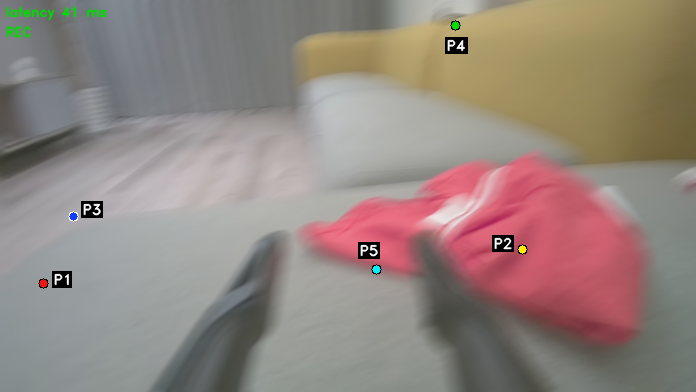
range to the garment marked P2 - 21.8 cm.
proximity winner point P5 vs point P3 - Point P5.
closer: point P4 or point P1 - Point P1.
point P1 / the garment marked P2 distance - 41.4 cm.
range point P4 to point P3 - 179.5 cm.
